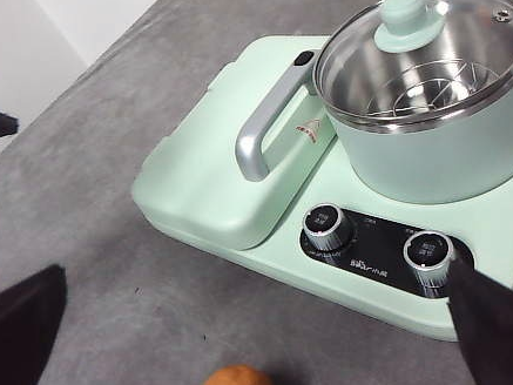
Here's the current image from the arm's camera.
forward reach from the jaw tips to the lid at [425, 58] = 30 cm.
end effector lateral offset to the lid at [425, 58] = 13 cm right.
